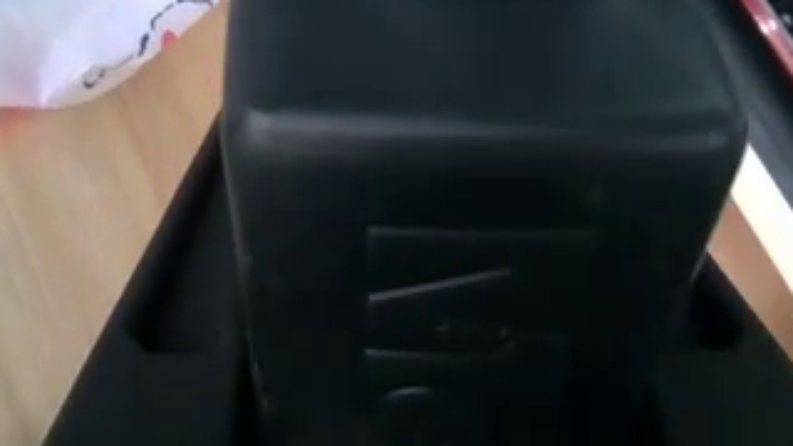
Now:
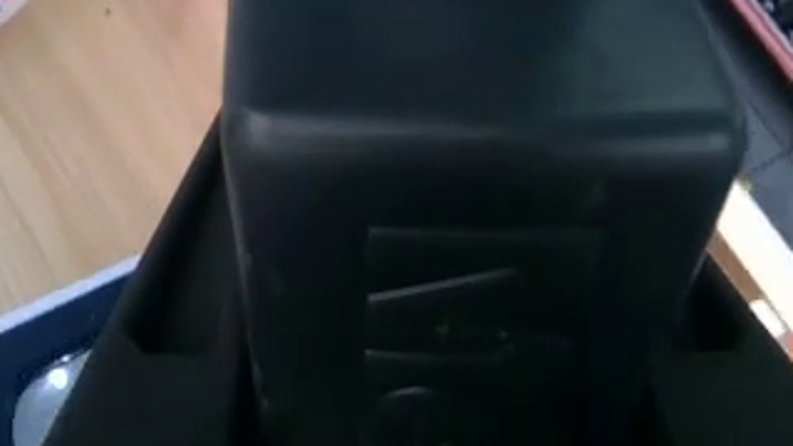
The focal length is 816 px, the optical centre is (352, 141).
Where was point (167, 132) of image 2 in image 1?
hidden
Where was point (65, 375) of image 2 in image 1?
out of view
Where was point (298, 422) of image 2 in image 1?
on the gripper
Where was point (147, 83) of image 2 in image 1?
hidden
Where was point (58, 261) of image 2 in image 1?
hidden
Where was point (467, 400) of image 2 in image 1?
on the gripper
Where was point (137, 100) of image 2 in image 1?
hidden
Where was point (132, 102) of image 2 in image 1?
hidden
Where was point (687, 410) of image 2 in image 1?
on the gripper
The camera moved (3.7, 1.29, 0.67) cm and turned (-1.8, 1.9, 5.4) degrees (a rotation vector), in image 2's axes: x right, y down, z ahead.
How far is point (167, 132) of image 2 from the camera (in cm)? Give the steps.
Same point in image 1: hidden, so can't triangulate
Estimated depth ≈ 35.9 cm
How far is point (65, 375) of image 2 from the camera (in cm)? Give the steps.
Same point in image 1: out of view, so can't triangulate
Estimated depth ≈ 16.1 cm
